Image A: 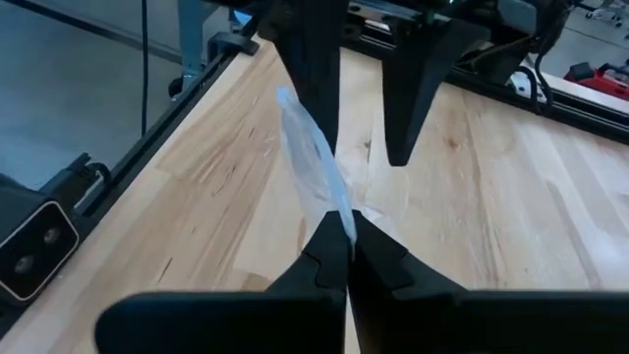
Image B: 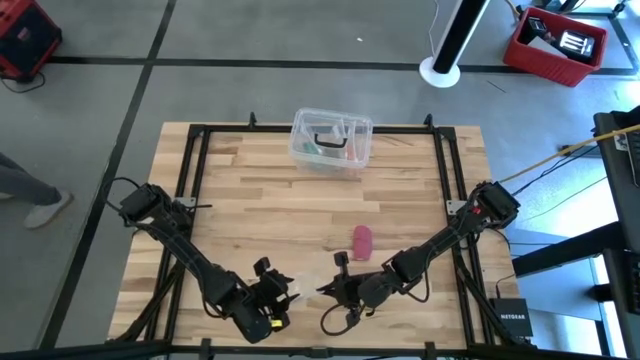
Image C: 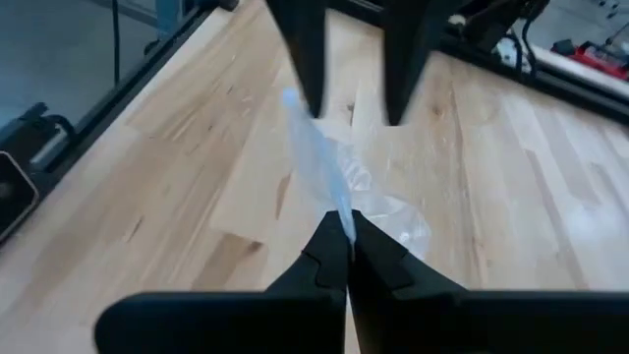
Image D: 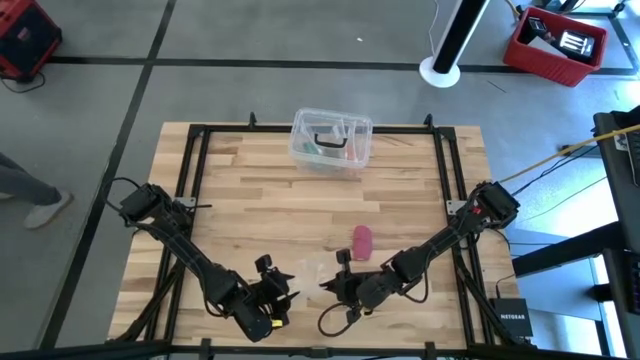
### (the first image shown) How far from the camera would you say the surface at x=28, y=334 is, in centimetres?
17.0

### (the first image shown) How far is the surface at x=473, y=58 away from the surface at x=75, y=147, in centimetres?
129.7

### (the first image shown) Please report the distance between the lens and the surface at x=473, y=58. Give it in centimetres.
48.5

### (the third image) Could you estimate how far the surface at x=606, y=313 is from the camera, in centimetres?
3.5

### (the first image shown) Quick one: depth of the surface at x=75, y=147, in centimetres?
115.0

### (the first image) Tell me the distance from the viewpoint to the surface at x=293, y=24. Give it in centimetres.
14.8

